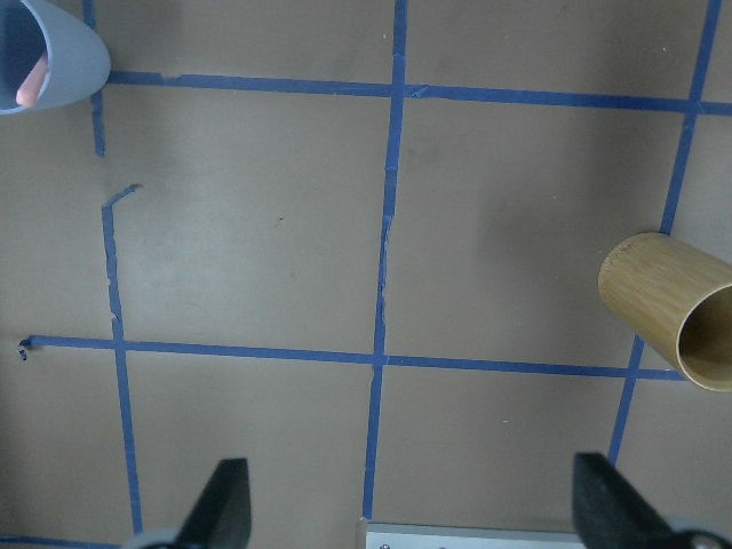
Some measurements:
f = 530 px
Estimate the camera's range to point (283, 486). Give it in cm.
about 54.7 centimeters

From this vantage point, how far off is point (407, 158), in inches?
about 17.3 inches

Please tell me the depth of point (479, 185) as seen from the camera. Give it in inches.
about 17.6 inches

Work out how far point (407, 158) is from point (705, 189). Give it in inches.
about 9.9 inches

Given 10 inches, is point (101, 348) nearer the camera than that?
no

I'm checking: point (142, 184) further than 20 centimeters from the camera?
yes

